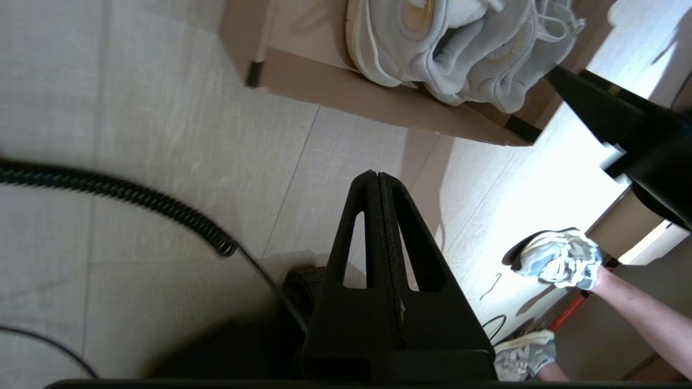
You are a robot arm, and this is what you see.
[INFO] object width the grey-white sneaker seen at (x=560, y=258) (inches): 7.1
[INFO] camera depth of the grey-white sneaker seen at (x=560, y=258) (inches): 32.5
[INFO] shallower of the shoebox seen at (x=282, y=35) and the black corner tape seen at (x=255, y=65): black corner tape
